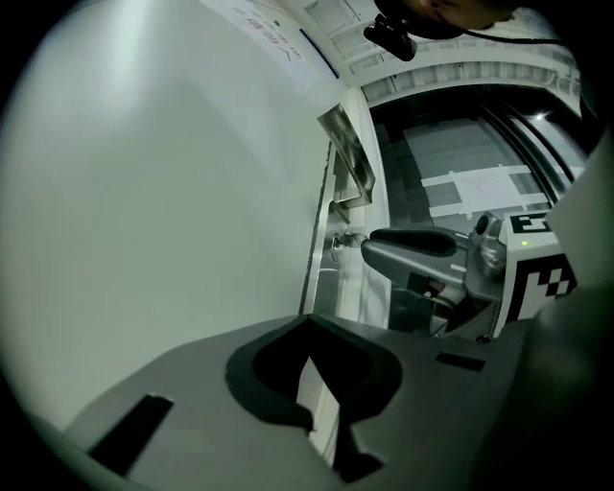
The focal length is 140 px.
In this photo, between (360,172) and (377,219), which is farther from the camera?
(377,219)

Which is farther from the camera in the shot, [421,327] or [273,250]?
[421,327]

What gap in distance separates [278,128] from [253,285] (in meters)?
0.165

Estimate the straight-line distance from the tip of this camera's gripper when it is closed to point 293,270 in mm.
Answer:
45

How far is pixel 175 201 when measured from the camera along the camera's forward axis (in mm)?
65

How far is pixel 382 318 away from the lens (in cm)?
22.5

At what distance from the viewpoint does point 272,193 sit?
4.97 inches

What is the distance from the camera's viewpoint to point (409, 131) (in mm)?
713

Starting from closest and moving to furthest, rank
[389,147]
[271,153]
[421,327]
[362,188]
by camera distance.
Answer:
[271,153], [362,188], [421,327], [389,147]

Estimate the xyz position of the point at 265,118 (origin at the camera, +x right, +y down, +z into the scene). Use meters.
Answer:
(-0.043, -0.132, 0.120)

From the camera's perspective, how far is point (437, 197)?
0.501 metres

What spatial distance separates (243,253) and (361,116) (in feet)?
2.033

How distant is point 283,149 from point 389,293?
29.8 centimetres

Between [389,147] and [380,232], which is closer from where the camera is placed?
[380,232]

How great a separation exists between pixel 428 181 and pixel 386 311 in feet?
2.265

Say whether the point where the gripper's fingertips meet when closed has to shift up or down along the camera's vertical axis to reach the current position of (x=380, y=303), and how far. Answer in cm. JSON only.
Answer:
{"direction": "down", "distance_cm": 5.2}

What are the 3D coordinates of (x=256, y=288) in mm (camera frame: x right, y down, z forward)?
(-39, 34, 106)

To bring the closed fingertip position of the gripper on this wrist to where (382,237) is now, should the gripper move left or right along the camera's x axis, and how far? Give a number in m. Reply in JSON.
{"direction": "right", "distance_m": 0.074}

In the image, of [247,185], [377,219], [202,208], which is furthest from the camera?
[377,219]

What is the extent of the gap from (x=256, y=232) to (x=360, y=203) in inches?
5.70

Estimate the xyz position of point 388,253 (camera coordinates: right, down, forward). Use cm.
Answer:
(7.6, 0.9, 12.4)

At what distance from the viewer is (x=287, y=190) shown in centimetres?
14.1

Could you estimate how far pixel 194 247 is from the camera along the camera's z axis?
74 mm

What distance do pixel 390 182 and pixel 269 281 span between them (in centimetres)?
71.9

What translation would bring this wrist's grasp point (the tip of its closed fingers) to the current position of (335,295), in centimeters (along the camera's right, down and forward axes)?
(2.9, 1.3, 6.7)

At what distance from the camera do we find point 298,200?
15.5cm

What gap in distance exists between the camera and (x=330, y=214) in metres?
0.182
